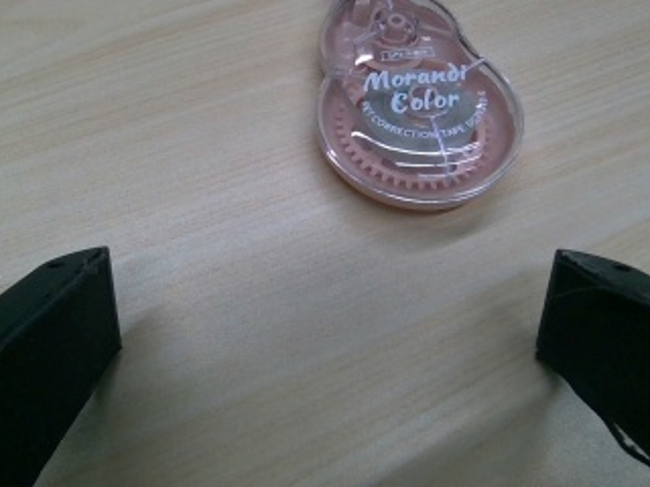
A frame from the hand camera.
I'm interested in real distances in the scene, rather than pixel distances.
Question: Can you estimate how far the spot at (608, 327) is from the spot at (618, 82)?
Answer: ~9.9 cm

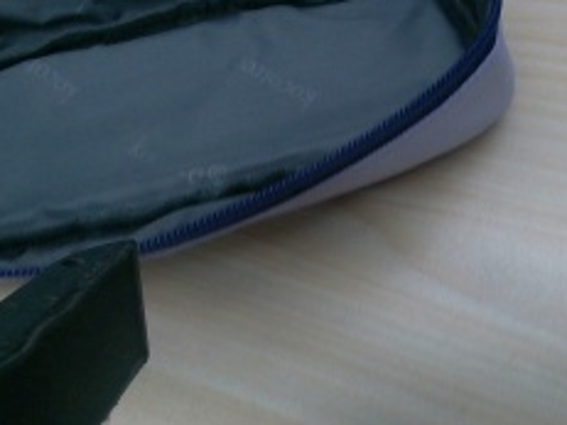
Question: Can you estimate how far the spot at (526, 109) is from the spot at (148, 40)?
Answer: ~15.2 cm

